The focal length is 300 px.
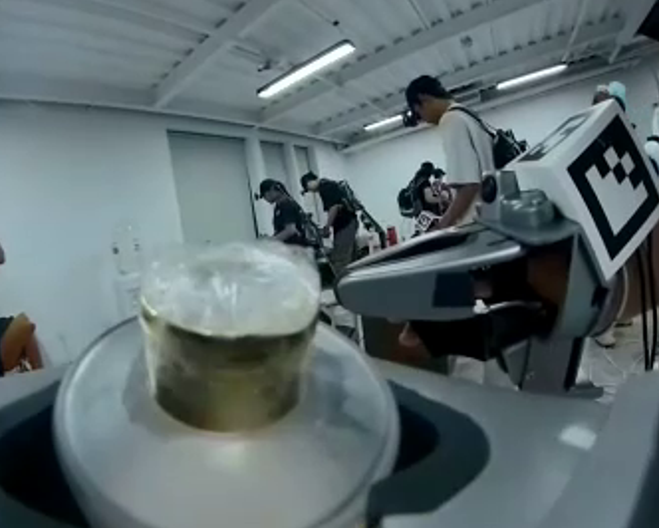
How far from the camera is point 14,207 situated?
1.613m

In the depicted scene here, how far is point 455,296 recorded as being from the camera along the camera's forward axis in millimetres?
158

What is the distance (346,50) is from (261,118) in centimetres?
212.6

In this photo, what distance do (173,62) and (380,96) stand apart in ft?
11.938

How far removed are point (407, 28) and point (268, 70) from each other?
1.667 metres

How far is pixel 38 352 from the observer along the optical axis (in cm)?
147.1

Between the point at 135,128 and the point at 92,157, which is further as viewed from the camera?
the point at 135,128

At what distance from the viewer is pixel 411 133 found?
5448 millimetres

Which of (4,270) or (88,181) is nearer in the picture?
(4,270)

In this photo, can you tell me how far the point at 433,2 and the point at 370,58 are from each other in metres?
1.056

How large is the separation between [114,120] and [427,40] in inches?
146.29

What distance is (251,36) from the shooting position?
89.95 inches

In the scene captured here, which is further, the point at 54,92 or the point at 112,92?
the point at 112,92

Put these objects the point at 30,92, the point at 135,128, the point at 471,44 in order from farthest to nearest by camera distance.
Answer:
the point at 471,44 → the point at 135,128 → the point at 30,92

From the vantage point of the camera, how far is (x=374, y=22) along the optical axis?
8.538 ft

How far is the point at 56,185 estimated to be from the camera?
6.372 ft

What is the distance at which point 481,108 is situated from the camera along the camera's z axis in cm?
498.3

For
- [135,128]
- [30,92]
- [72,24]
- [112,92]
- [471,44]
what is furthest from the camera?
[471,44]

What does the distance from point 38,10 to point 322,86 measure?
3369 millimetres

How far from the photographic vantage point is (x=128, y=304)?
2175 millimetres

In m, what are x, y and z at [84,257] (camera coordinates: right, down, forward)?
(-2.286, 0.005, 2.215)

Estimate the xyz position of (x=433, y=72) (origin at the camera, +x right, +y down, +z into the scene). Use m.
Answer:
(1.792, -2.844, 4.251)

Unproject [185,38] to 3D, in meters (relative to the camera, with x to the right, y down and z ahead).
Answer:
(-1.146, -2.010, 1.975)
